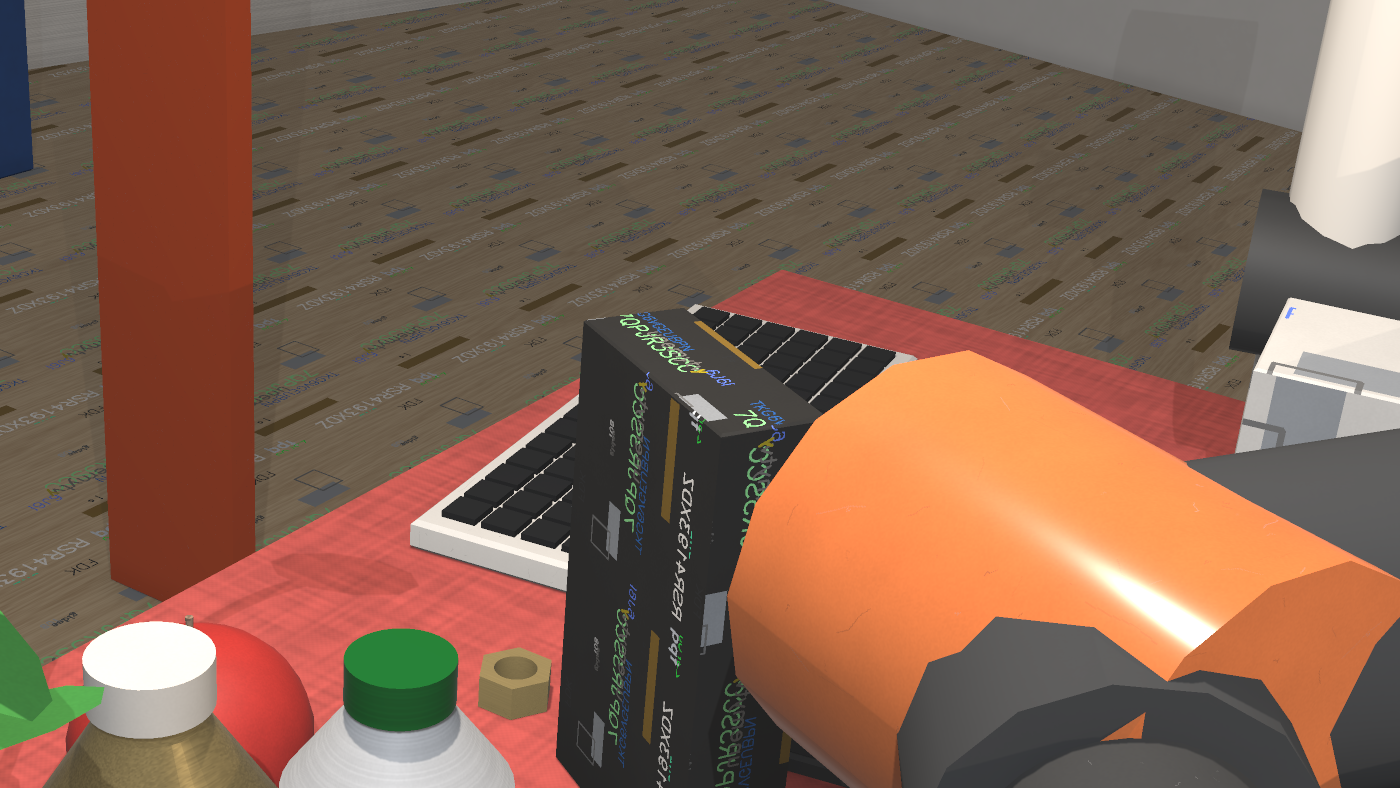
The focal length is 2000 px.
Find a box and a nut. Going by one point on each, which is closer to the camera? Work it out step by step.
Box: at (666, 556), depth ≈ 62.0 cm
Nut: at (514, 683), depth ≈ 73.7 cm
Compare the depths: 62.0 < 73.7
Closer to the camera: box
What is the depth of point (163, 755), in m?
0.46
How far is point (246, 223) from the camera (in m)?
1.94
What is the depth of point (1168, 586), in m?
0.40
